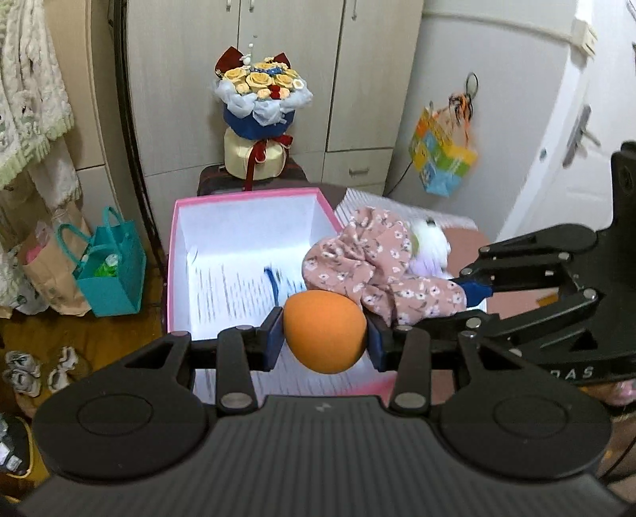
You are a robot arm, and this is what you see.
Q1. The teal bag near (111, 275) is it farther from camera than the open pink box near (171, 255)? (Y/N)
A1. Y

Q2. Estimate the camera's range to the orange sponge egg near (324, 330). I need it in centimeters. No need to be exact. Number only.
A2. 12

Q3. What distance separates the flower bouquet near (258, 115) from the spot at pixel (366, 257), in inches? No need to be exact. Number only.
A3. 25

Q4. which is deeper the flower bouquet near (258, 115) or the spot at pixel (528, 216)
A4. spot at pixel (528, 216)

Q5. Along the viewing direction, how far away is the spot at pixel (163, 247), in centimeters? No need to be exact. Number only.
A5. 111

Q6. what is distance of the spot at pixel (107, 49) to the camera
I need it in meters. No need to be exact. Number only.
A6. 0.70

